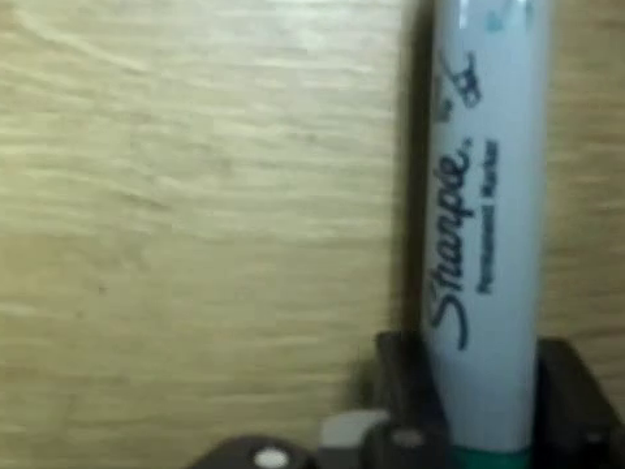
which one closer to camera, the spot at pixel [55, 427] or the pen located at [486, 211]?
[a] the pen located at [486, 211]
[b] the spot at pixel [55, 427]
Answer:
[a]
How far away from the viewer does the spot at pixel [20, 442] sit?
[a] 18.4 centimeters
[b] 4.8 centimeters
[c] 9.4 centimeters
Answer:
[a]
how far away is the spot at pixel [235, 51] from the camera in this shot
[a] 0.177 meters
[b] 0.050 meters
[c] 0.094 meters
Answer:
[a]
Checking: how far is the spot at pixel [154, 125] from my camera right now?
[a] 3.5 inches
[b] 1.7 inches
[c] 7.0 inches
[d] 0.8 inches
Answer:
[c]
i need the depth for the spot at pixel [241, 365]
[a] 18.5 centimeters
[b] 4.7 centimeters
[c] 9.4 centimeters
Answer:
[a]
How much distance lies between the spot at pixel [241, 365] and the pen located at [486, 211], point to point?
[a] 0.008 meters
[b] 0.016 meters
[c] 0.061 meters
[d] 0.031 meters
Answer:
[c]
